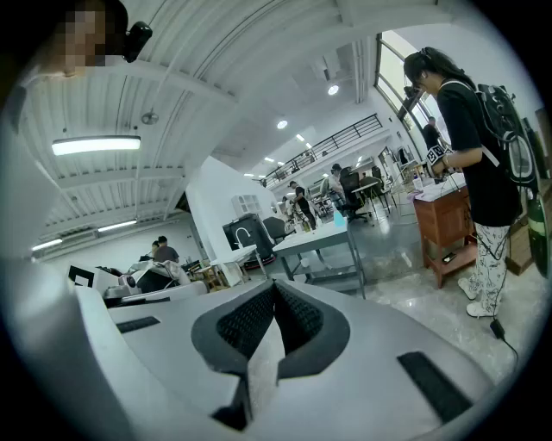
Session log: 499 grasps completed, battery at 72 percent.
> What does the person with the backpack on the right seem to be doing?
They are standing at a wooden cabinet, looking down and working with their hands on top of it.
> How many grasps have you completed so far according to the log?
499 grasps
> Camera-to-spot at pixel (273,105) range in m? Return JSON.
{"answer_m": 4.75}
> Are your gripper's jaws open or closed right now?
Slightly open
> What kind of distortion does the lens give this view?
Strong fisheye curve with dark corners
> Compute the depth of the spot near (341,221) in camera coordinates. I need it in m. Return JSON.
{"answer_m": 1.01}
